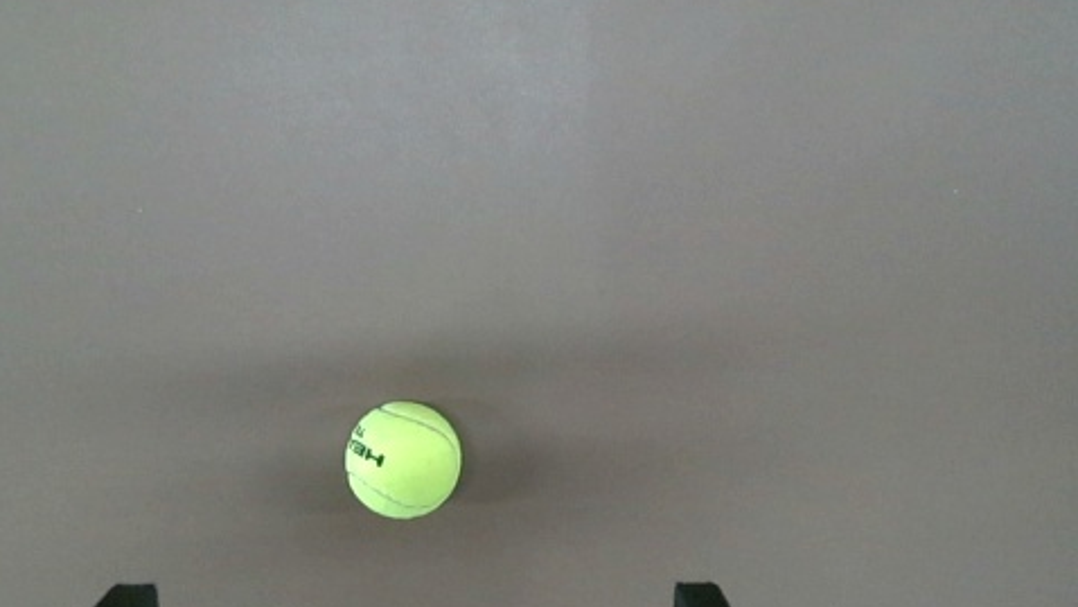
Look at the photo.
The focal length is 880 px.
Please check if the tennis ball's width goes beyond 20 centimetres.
No.
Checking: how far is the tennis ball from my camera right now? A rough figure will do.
48 centimetres.
